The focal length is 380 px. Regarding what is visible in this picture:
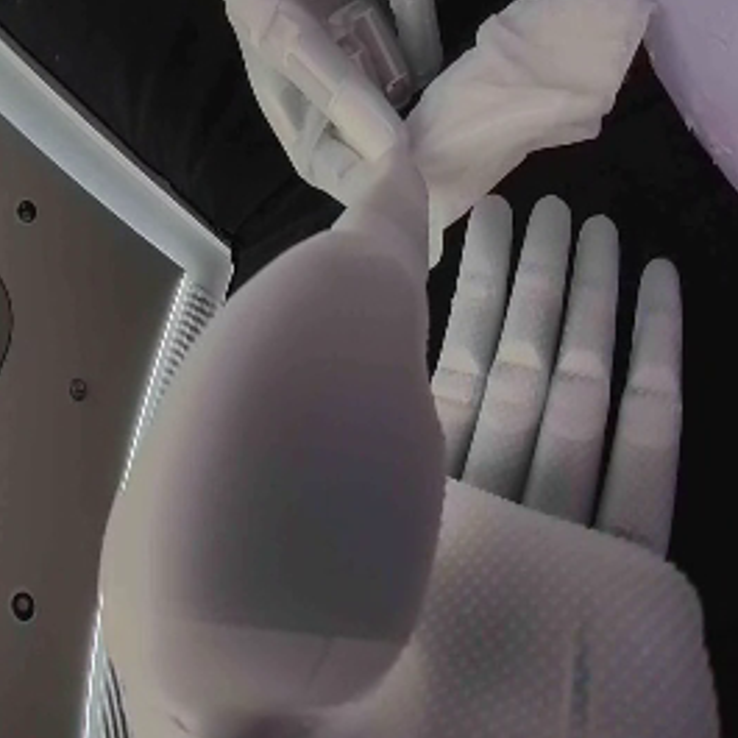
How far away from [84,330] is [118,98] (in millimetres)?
704

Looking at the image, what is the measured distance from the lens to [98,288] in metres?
1.154

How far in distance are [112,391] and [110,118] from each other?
86.2 centimetres

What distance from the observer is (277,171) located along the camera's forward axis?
1286 mm

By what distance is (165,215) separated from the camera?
1.379 metres

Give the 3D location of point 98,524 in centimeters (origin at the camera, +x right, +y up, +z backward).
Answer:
(-88.5, -44.3, -105.0)

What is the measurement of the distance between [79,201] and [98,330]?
404 mm

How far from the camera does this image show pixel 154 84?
1036 mm

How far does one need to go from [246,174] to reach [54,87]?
2.900ft

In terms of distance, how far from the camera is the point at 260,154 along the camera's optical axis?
1.235 meters

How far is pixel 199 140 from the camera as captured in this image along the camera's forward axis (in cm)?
121.4

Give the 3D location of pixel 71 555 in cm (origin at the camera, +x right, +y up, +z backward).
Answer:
(-94.7, -51.7, -96.5)

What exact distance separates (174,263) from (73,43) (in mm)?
804

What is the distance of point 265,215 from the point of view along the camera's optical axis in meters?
1.446

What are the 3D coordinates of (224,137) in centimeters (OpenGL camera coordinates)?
(-52.9, 65.2, -119.3)

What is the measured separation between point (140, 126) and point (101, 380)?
0.783m

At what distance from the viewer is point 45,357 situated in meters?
0.990

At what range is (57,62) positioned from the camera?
947mm
